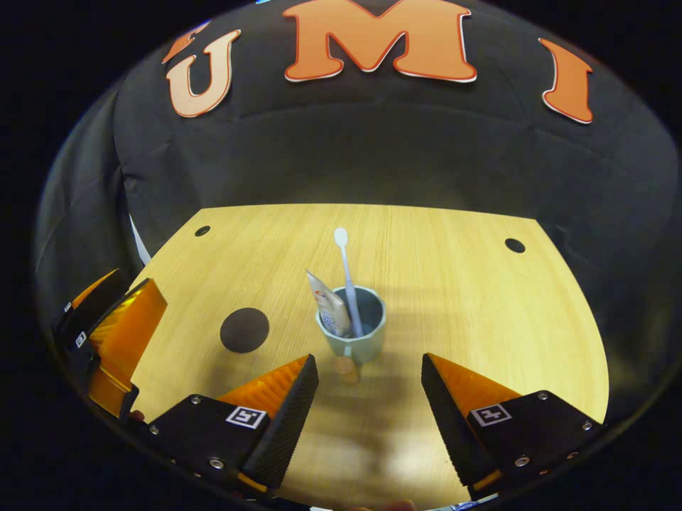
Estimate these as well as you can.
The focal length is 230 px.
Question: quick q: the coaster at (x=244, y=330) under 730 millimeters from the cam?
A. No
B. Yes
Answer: B

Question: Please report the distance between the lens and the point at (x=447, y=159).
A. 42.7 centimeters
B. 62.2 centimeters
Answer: A

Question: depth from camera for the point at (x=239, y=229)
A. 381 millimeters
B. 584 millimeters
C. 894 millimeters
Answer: B

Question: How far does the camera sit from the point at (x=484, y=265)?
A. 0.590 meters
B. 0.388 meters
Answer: B

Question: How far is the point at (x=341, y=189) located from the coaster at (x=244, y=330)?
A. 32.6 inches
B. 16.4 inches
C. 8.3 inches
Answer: B

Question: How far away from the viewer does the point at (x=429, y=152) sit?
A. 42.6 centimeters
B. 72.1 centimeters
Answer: A

